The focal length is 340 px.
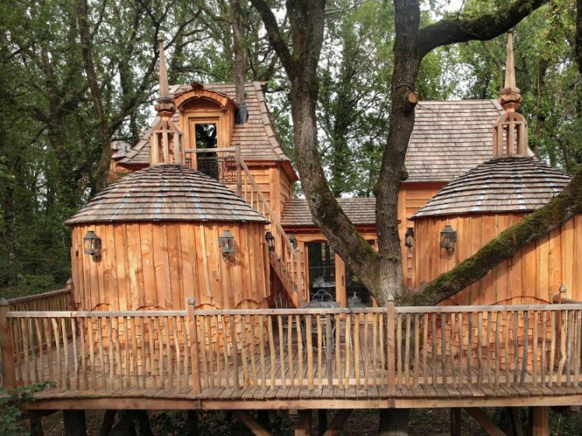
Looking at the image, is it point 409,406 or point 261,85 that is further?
point 261,85

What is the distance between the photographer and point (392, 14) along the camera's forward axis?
6324 mm

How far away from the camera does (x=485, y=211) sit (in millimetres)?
5996

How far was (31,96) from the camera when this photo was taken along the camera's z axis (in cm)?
1339

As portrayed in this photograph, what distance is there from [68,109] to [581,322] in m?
18.8

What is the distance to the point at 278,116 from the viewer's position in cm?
2059

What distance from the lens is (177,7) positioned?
16089 millimetres

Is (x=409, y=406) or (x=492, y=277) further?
(x=492, y=277)

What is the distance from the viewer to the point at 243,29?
12290mm

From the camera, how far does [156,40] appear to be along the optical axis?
1580 centimetres

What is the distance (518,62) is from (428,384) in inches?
690

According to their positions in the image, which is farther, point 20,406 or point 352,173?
point 352,173

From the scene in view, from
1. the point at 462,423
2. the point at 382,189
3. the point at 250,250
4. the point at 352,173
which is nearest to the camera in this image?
the point at 382,189

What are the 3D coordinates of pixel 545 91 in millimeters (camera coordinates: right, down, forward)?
(8687, -4333, 11495)

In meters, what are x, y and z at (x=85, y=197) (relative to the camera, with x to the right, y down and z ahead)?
(-9.70, -0.96, 16.58)

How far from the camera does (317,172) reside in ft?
19.3

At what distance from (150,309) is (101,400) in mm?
1499

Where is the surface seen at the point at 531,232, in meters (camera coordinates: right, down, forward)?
(3.78, 0.23, 5.28)

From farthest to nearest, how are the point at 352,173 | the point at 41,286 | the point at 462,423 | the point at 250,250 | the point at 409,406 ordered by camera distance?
the point at 352,173, the point at 41,286, the point at 462,423, the point at 250,250, the point at 409,406

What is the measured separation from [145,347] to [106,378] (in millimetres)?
916

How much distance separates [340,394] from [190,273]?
3.22 meters

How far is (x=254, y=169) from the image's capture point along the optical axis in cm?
1074

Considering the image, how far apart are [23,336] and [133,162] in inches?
249
